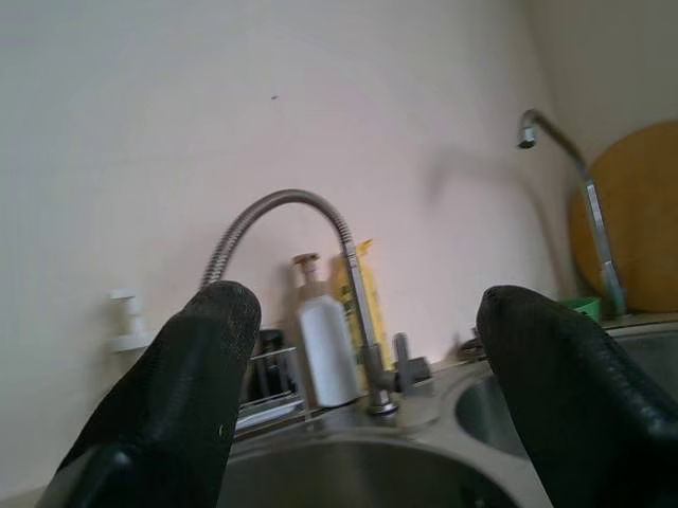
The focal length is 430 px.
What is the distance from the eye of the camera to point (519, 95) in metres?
0.817

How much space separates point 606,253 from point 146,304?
0.684m

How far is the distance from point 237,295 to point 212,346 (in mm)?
22

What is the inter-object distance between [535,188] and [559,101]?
0.684 ft

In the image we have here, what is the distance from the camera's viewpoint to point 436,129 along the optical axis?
753 millimetres

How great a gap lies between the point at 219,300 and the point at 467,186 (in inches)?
27.85

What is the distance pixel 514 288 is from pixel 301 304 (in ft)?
1.500

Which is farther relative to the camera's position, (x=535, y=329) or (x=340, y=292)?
(x=340, y=292)

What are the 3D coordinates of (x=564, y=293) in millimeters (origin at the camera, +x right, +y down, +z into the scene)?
(388, 72, 761)

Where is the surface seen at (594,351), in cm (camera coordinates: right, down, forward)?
(3.8, 1.5, 6.6)

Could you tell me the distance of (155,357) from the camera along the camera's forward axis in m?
0.066

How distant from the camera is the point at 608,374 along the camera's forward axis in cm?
6.2

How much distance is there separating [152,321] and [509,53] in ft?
2.572

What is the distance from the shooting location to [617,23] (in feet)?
2.509

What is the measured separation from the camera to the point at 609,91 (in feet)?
2.537

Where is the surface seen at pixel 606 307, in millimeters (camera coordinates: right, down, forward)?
(421, 87, 691)

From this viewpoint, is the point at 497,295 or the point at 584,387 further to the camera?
the point at 497,295

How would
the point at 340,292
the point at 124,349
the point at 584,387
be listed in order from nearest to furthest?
1. the point at 584,387
2. the point at 124,349
3. the point at 340,292

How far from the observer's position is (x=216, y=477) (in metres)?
0.074

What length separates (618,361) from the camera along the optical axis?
0.209 feet

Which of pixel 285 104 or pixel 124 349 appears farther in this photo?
pixel 285 104

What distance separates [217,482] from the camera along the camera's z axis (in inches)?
2.93

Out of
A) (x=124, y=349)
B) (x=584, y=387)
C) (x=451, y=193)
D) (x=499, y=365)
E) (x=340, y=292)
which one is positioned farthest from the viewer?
(x=451, y=193)
